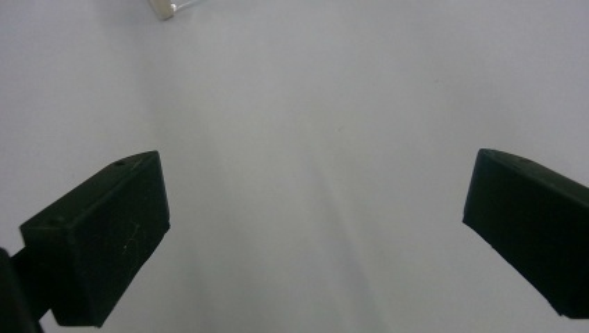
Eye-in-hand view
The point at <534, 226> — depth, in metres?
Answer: 0.071 m
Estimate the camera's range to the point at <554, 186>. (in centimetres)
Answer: 6.6 cm
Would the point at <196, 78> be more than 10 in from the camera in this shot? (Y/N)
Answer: N
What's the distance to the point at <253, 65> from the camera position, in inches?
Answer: 8.6 in
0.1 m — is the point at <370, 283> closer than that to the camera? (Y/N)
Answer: N
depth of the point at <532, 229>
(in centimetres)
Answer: 7.1 cm
